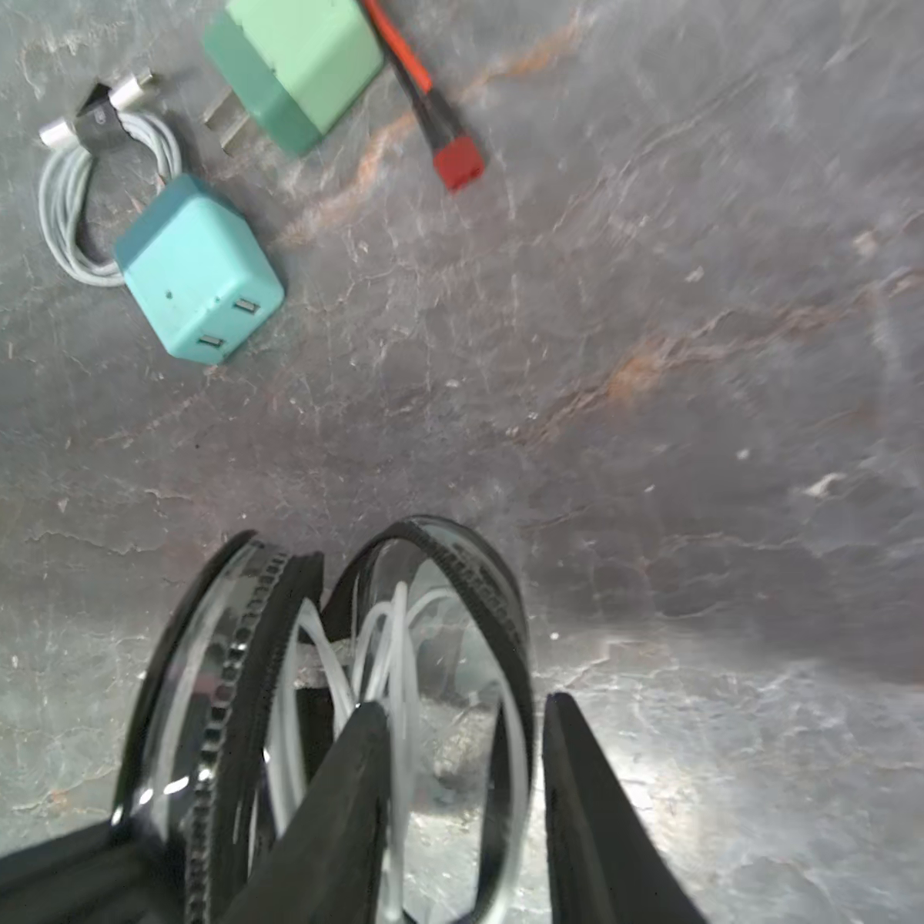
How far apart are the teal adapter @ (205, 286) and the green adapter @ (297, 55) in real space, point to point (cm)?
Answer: about 7.3 cm
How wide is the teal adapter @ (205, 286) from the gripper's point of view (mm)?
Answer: about 44 mm
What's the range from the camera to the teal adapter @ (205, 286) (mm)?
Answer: about 168 mm
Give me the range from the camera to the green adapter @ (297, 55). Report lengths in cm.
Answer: about 16.0 cm
